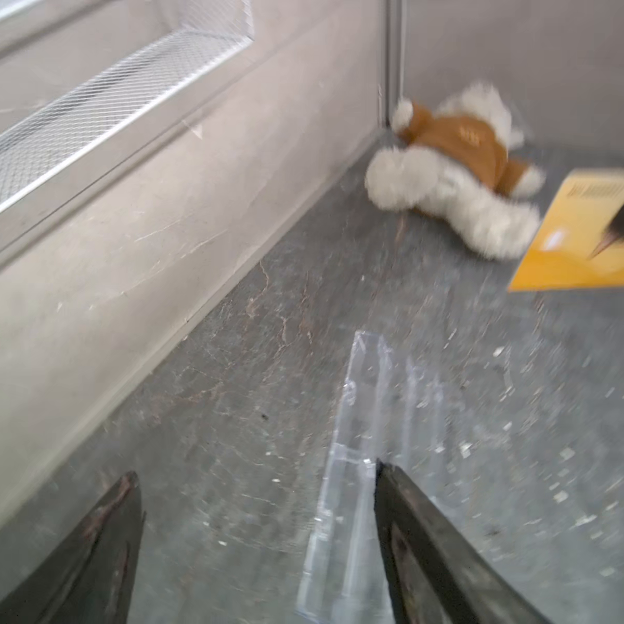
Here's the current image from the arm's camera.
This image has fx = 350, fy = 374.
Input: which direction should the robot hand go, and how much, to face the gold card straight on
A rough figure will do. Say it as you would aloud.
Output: One hundred forty-nine millimetres to the right and twenty-three millimetres up
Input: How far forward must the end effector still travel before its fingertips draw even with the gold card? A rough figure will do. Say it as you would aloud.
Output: One hundred millimetres
